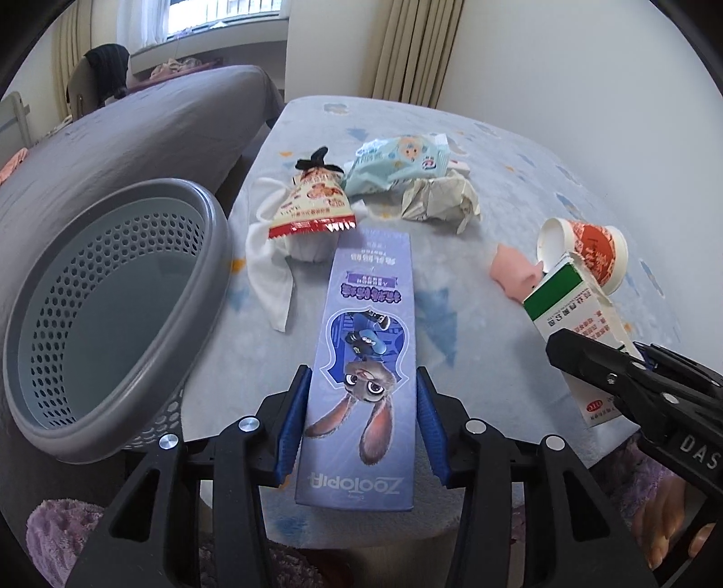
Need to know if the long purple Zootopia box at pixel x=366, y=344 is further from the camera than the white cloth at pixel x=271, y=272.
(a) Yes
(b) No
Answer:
(b)
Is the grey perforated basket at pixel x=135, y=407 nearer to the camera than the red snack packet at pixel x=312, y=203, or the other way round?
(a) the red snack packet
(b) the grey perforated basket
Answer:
(b)
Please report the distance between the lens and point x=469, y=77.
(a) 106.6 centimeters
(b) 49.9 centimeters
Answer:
(a)
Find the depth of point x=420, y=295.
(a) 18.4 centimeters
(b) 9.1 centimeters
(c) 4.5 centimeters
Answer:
(a)
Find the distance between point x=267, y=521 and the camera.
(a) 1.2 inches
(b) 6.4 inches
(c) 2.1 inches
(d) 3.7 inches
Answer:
(d)
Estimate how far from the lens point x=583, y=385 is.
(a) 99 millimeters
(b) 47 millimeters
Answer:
(a)
